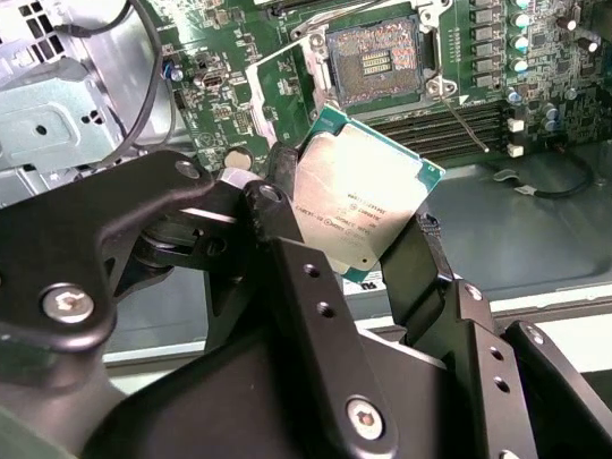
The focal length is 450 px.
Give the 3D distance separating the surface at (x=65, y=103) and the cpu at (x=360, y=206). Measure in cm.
Roughly 18.3 cm in a straight line.
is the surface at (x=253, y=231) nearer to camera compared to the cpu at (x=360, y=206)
Yep.
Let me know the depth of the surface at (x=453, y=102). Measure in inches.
About 12.2 in from the camera.
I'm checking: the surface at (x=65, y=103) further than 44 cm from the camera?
Nope.
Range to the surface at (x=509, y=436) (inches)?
Estimated at 2.9 in.
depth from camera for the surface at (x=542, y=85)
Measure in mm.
The surface at (x=542, y=85) sits about 300 mm away.
